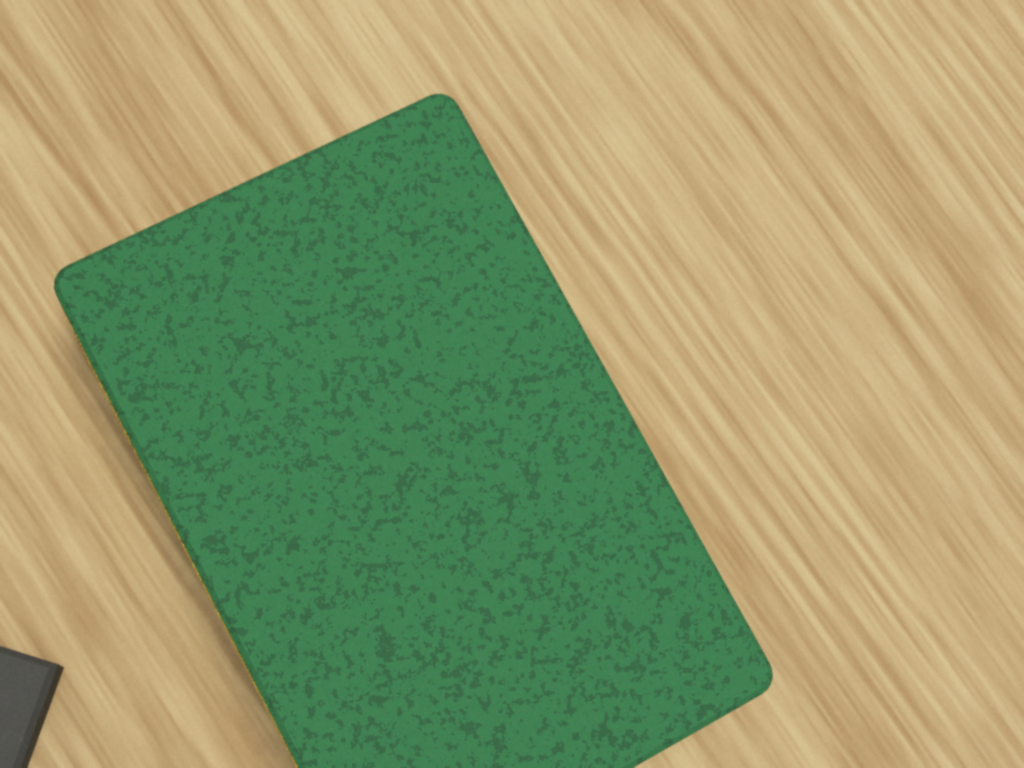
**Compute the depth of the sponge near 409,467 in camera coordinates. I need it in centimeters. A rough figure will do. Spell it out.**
twenty-nine centimetres

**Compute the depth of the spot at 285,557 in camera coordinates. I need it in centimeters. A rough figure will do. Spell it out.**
twenty-nine centimetres

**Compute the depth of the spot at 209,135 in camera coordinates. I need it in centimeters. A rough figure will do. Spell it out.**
thirty-four centimetres

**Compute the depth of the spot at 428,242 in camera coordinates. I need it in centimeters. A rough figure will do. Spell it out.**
thirty centimetres

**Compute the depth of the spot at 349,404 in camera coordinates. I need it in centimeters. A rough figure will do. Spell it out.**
twenty-nine centimetres

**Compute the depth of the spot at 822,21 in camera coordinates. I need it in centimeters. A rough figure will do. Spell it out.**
thirty-six centimetres

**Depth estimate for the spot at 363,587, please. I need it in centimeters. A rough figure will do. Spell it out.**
twenty-nine centimetres

